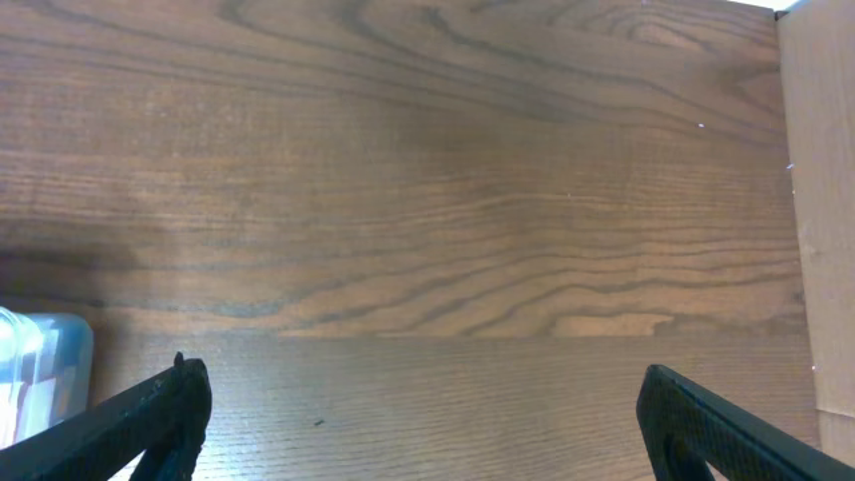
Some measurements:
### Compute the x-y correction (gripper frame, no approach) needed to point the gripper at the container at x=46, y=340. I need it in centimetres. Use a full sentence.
To center the container at x=46, y=340 on the tool axis, the gripper moves 21.4cm left and 8.2cm down.

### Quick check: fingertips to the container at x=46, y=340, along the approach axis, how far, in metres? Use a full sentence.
For the fingertips to be even with the container at x=46, y=340, the arm must advance 0.124m.

